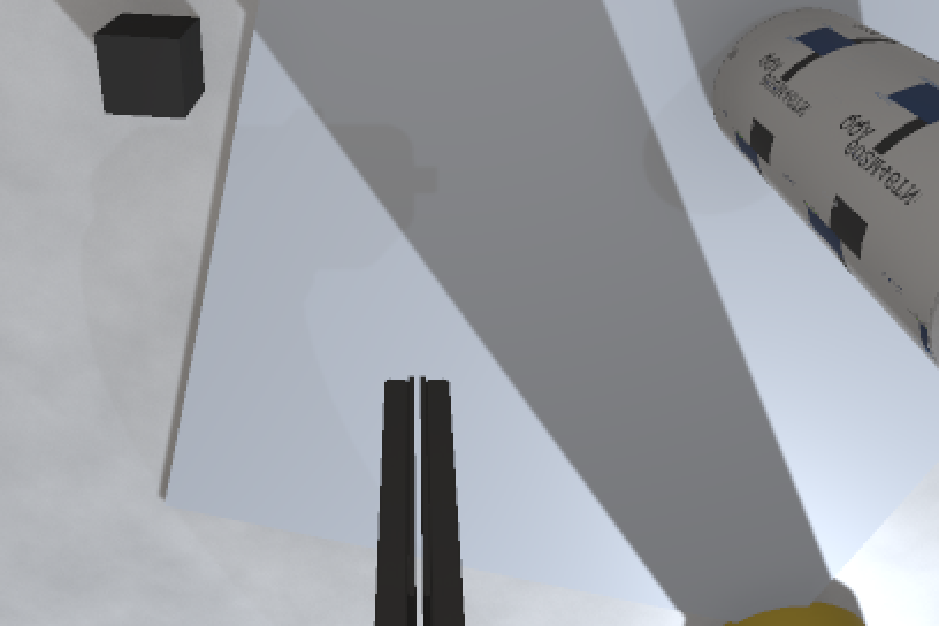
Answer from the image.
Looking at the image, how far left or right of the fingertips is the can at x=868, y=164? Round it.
right by 11 cm

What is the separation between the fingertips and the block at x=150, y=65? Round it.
roughly 18 cm

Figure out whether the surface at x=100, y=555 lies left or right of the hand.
left

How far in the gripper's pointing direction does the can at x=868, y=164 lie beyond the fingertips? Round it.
roughly 9 cm

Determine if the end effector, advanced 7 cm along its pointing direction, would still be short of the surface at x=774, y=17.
yes

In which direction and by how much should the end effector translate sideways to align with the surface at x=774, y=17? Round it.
right by 12 cm

